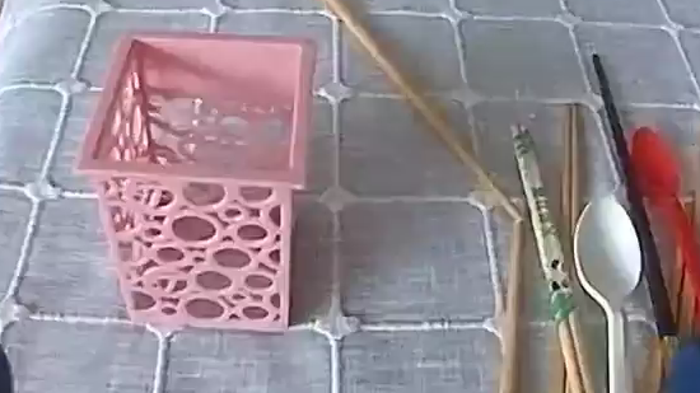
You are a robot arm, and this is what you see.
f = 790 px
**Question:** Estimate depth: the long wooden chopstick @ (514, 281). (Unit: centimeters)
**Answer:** 32.8 cm

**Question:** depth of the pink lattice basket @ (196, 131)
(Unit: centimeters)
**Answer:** 32.4 cm

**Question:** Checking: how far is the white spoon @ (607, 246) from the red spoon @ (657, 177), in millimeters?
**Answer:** 57 mm

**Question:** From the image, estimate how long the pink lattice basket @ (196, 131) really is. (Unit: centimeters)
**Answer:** 11.8 cm

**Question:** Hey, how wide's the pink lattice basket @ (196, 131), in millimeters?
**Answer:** 70 mm

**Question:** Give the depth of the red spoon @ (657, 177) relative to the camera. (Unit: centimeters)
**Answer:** 37.2 cm

